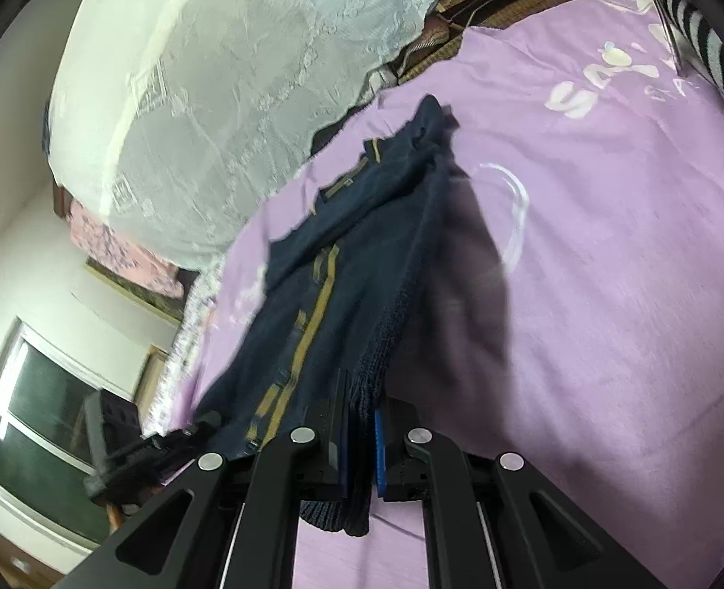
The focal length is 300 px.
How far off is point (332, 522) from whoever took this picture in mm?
93
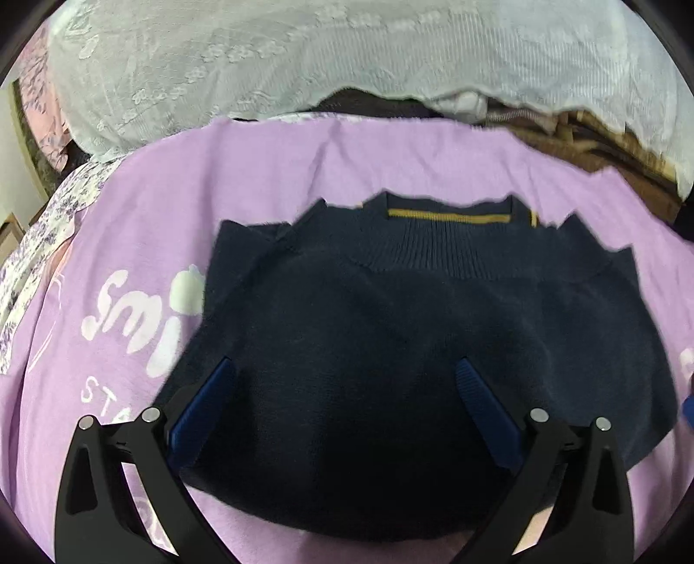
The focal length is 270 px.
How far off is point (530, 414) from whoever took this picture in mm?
63
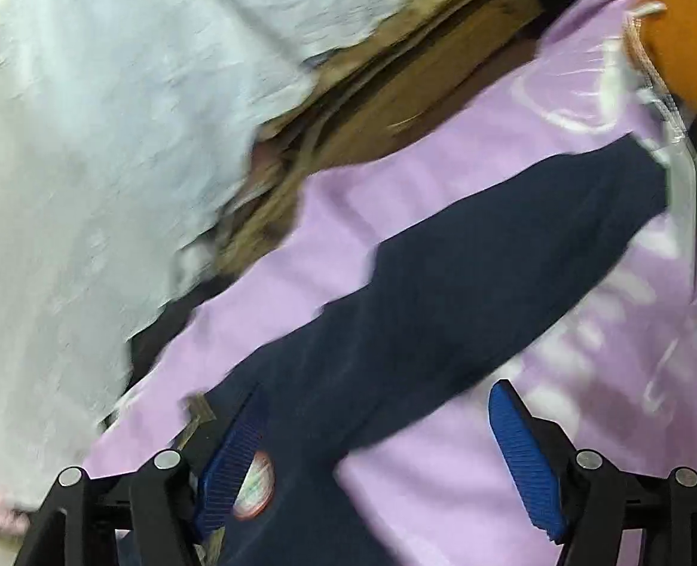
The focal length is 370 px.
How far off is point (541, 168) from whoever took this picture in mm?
210
